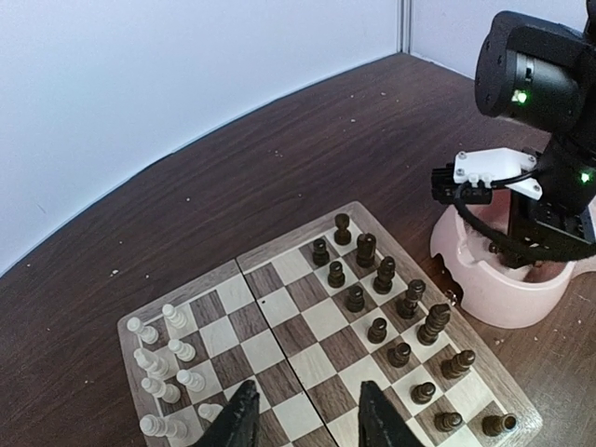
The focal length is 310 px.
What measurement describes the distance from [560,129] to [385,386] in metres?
0.216

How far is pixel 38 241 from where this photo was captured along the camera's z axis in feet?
1.357

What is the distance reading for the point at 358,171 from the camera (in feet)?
1.306

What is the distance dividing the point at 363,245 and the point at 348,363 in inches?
3.85

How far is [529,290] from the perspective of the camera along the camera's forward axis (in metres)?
0.215

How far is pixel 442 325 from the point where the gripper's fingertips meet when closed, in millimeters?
141

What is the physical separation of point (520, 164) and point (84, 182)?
1.943ft

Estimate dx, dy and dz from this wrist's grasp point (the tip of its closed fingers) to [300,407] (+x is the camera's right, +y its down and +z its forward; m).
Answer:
(-0.005, 0.078, 0.117)

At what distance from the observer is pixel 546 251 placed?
0.204 m

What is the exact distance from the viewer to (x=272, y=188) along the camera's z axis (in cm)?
39.8

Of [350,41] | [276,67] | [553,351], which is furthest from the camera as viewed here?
[350,41]

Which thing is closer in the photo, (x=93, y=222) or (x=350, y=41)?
(x=93, y=222)

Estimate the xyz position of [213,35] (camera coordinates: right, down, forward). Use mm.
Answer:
(-153, -326, 434)

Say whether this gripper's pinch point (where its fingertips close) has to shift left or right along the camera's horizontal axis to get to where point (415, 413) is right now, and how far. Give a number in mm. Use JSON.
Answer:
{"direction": "right", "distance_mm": 80}

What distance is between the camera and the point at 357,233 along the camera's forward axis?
306 mm

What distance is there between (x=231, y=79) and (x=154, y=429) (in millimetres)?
529

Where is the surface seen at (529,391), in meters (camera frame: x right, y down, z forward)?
(0.197, 0.140, 0.204)

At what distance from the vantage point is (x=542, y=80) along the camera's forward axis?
0.125 metres

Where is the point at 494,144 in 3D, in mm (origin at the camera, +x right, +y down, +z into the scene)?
(290, -135, 409)

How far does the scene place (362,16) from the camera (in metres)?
0.577

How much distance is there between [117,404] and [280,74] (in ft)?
1.941

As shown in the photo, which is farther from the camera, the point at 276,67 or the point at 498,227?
the point at 276,67

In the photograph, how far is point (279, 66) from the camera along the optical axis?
0.547 metres

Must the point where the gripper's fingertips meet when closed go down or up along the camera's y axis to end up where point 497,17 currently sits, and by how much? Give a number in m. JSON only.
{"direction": "up", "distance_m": 0.182}

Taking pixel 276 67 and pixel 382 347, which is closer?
pixel 382 347

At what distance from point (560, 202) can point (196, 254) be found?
36.1 centimetres

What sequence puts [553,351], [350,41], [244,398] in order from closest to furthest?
[244,398]
[553,351]
[350,41]
